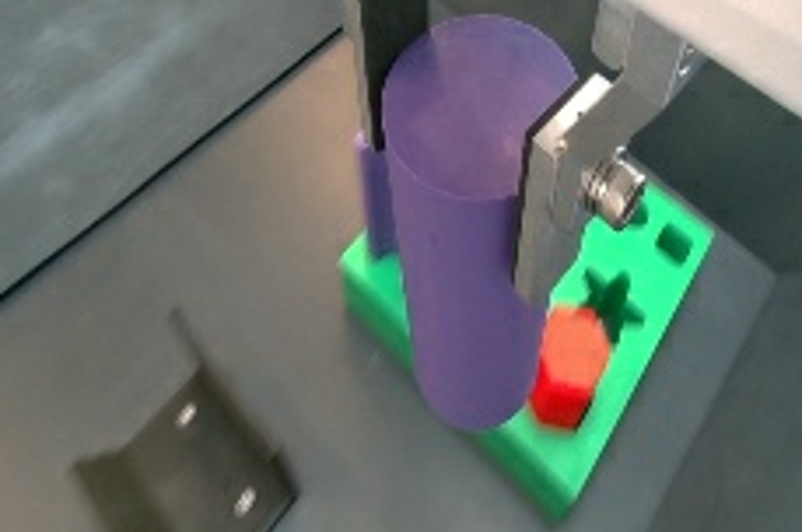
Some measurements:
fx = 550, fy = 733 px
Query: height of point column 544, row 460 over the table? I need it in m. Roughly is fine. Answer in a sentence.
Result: Its height is 0.05 meters.
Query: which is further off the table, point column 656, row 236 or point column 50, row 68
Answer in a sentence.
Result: Point column 50, row 68 is higher.
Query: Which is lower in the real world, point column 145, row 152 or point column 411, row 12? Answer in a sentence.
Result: Point column 145, row 152 is lower.
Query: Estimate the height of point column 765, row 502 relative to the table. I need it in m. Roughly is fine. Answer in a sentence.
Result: Its height is 0.06 meters.
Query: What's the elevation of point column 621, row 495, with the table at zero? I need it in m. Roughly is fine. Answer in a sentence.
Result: It's 0.00 meters up.
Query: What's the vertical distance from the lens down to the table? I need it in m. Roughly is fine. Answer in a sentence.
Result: It's 0.42 meters up.
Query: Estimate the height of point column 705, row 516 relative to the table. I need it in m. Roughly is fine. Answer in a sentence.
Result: It's 0.03 meters up.
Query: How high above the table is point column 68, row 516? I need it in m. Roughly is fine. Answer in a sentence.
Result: Its height is 0.00 meters.
